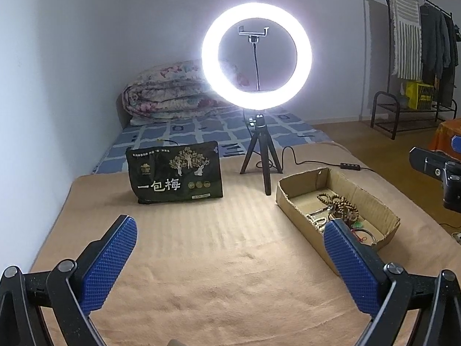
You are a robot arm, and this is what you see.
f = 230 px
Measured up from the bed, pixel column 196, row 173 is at 7.3 cm.
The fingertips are 25.8 cm off the bed.
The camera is 34.4 cm above the bed.
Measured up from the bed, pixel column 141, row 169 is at 9.6 cm.
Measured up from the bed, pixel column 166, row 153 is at 13.1 cm.
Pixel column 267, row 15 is 44.3 cm above the bed.
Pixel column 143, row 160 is 11.9 cm above the bed.
